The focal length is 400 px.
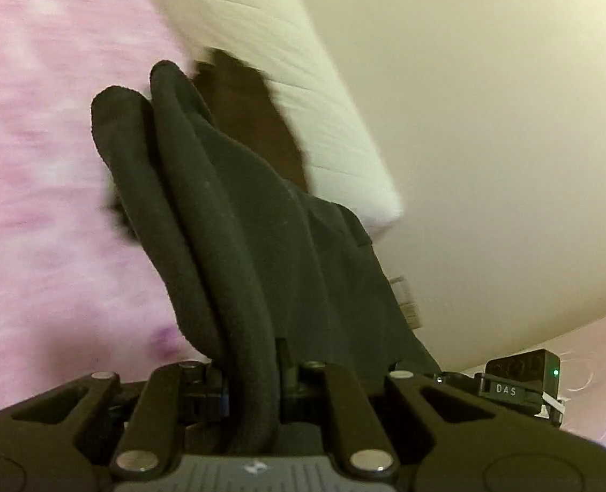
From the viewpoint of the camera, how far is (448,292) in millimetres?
999

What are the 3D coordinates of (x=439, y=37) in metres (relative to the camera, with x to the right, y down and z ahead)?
(0.327, -0.485, 0.804)

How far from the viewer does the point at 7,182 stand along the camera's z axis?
1.143 feet

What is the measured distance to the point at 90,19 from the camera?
1.771 feet

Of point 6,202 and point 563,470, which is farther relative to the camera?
point 6,202

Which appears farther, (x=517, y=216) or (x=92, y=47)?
(x=517, y=216)

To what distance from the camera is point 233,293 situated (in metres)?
0.097

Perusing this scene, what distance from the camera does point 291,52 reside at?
77.1 cm

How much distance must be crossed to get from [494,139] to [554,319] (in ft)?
1.654

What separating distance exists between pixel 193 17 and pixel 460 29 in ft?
1.975

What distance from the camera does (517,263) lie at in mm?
918

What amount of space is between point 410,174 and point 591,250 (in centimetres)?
53.1

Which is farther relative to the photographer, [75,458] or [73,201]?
[73,201]

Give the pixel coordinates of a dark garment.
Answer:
[252,209]

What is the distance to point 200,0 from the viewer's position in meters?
0.728

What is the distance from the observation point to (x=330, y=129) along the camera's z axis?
0.808 metres

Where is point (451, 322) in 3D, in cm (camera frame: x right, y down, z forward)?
(40.7, 20.1, 101.9)

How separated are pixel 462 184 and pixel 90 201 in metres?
0.800
